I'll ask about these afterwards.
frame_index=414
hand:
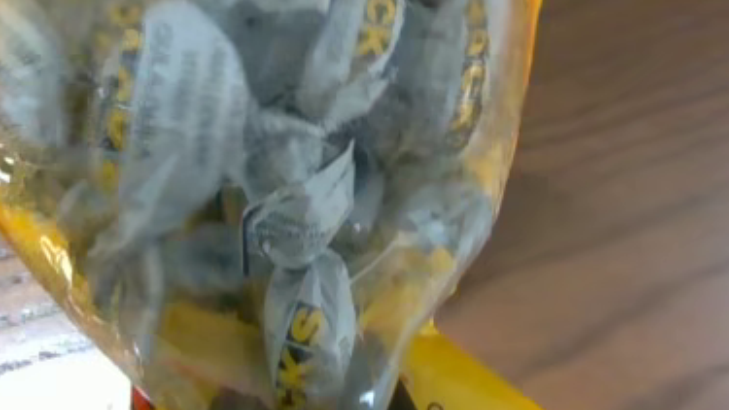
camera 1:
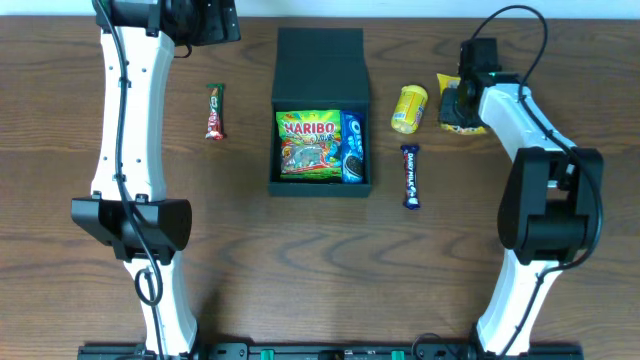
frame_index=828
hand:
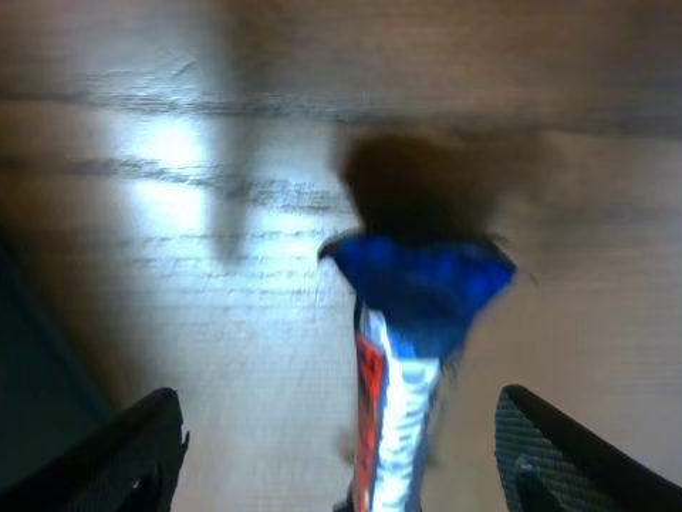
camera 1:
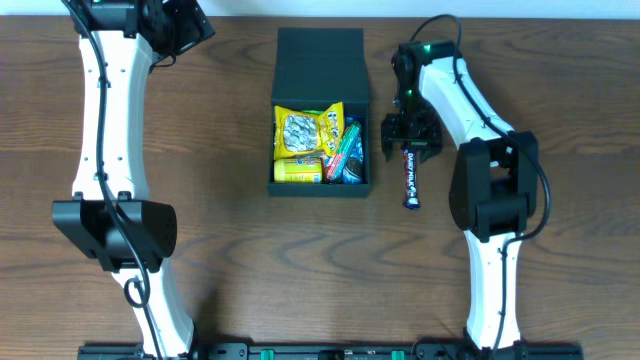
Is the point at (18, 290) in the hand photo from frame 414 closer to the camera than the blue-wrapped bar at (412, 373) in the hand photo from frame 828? No
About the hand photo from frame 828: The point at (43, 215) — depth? About 10 cm
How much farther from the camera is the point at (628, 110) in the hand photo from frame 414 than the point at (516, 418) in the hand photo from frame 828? 6 cm
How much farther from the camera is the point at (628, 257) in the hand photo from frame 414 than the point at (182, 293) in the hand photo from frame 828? 4 cm
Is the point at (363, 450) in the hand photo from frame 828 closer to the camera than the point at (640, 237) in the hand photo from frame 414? Yes
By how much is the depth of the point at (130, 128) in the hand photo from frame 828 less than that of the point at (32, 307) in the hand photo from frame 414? 4 cm
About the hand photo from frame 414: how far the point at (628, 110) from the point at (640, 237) About 3 cm
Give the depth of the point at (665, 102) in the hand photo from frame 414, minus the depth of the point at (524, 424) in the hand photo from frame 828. 7 cm
